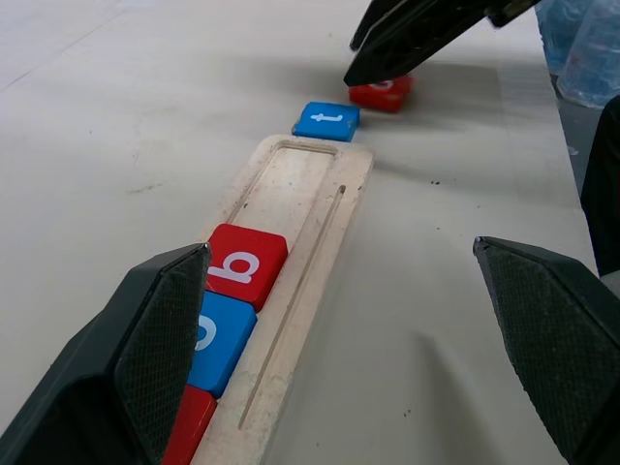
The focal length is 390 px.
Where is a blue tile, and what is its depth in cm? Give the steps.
Position in the image: (227, 322)
Opposite edges: (206, 390), (232, 298)
Span in pixels = sqrt((232 - 206)^2 + (390 - 298)^2) = 96 px
True span: about 3.1 cm
Depth = focal length * true span / span in pixels = 390 * 3.1 / 96 = 12.6 cm
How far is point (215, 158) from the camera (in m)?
0.208
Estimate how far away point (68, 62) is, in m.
0.317
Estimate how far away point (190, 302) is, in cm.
8.8
